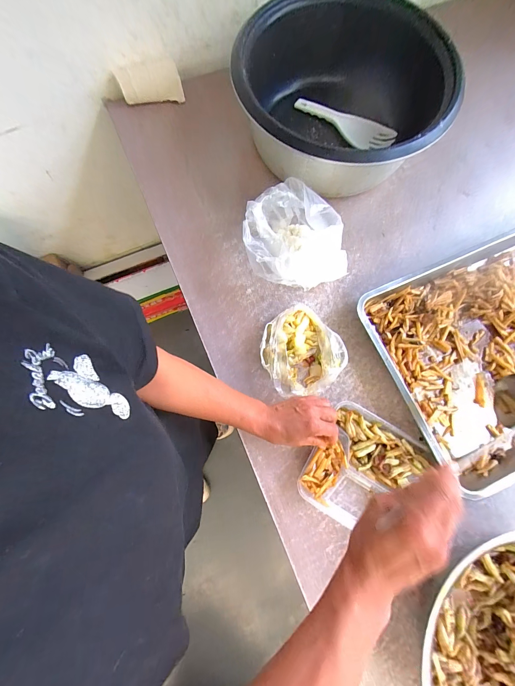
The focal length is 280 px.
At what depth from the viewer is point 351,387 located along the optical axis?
1.762ft

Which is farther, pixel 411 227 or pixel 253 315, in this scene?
pixel 411 227

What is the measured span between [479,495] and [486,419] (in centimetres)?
16.4

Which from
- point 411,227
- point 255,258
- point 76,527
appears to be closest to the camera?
point 76,527

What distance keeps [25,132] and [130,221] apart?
15.07 inches

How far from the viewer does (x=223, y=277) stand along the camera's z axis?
0.588 metres

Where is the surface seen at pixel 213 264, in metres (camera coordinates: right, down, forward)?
(-0.094, -0.168, 0.596)

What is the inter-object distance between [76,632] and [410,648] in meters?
0.560

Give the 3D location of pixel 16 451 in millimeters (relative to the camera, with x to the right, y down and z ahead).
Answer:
(-131, 59, 150)

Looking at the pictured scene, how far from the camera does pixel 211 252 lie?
0.599 m

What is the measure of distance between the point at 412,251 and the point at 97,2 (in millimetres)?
730

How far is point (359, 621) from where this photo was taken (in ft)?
0.798

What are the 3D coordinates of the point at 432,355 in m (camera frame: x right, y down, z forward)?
(0.348, 0.025, 0.554)

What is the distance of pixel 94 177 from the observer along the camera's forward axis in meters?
0.888

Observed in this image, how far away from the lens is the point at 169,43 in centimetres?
64.3

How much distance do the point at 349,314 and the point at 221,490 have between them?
39.46 inches

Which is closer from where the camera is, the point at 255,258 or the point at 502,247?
the point at 255,258

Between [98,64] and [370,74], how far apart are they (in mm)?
668

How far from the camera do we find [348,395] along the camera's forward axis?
534 millimetres

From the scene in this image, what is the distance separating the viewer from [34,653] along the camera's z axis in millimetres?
130

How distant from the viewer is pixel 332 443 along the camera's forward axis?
47.2 cm

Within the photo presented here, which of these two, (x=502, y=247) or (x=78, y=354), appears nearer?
(x=78, y=354)

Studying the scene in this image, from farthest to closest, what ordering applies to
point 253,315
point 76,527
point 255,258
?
point 253,315 > point 255,258 > point 76,527
